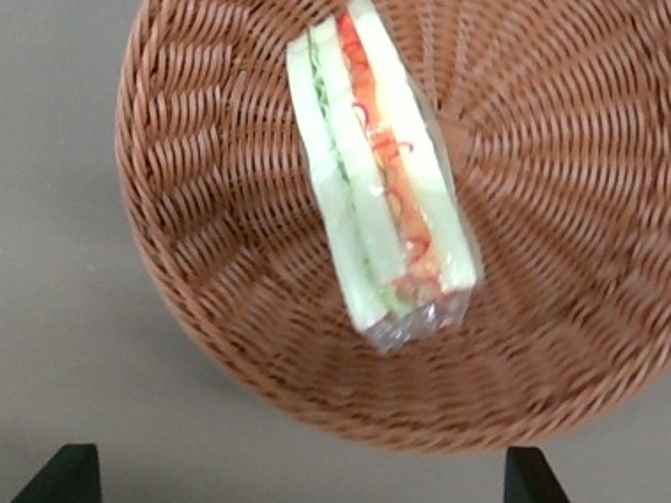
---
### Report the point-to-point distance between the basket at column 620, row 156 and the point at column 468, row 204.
Roughly 0.078m.

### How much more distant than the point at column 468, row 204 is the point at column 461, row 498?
Roughly 0.056m.

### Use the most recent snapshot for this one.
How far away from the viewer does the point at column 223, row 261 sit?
It's 0.350m away.

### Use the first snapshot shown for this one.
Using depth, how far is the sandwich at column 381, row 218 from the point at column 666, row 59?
roughly 0.176m

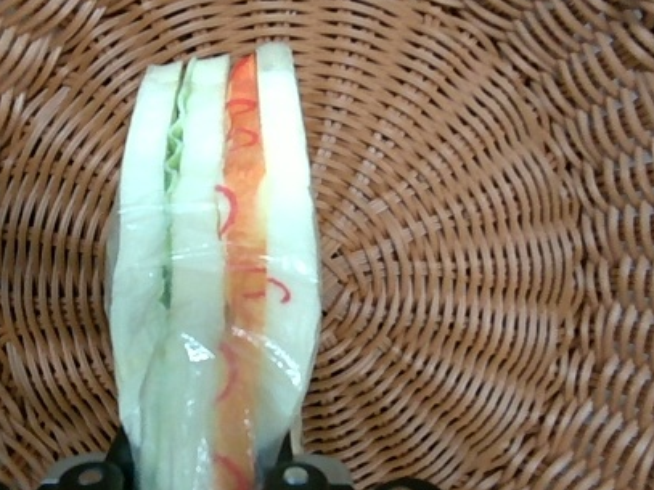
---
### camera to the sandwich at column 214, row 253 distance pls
Estimated at 0.134m.

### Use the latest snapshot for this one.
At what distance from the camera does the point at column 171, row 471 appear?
About 0.120m from the camera.

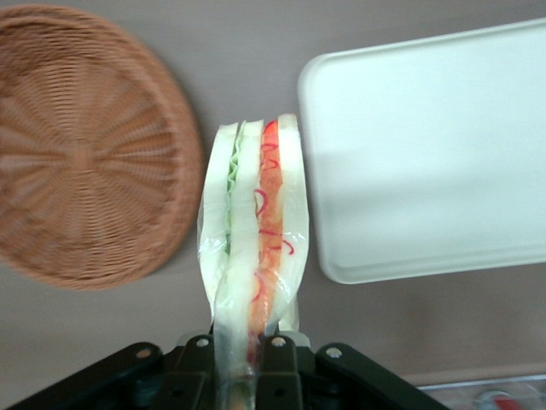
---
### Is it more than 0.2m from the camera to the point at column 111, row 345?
Yes

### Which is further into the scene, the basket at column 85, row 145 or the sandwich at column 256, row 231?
My answer is the basket.

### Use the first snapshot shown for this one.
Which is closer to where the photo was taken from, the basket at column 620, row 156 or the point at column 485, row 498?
Pretty sure it's the basket at column 620, row 156.

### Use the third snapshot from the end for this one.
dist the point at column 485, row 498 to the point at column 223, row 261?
Estimated: 0.207m.

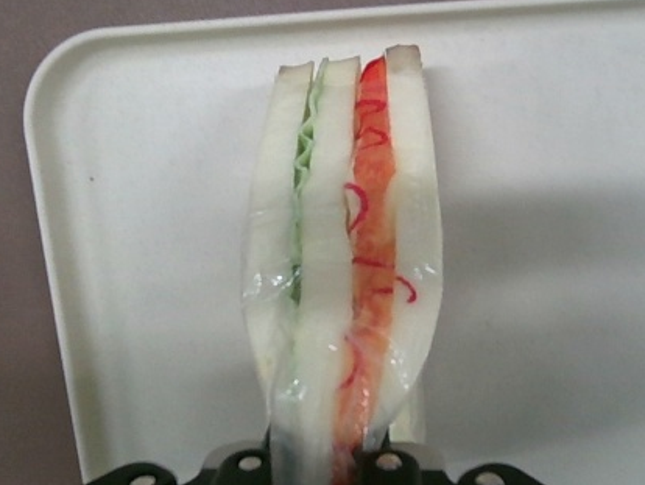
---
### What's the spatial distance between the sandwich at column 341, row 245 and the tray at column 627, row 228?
~0.131m

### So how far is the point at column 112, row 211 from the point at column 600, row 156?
Approximately 0.187m.

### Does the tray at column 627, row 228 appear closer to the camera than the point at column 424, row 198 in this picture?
No

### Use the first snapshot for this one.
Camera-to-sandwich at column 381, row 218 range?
0.245m or so.

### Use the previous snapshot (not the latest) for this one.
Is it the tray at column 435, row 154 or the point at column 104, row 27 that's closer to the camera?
Looks like the point at column 104, row 27.

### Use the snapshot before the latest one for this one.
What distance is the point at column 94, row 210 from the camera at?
Around 0.397m.

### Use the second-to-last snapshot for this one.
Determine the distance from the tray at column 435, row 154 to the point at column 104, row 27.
My estimate is 0.366m.

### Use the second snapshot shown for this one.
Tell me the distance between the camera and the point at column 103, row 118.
Depth: 0.208m.

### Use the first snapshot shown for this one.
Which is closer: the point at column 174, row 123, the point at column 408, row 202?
The point at column 408, row 202, it seems.

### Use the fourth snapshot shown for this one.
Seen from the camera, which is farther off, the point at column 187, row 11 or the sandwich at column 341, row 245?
The point at column 187, row 11.

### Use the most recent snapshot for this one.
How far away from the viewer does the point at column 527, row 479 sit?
That's 0.109m.

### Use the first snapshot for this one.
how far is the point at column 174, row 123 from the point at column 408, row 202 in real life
Straight line: 0.135m.

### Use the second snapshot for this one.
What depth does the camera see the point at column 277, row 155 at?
I'd say 0.143m.

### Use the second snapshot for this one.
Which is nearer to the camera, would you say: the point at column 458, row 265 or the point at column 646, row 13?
Looks like the point at column 646, row 13.

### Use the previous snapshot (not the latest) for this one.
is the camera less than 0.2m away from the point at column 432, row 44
No

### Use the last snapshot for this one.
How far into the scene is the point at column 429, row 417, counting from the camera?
About 0.243m from the camera.

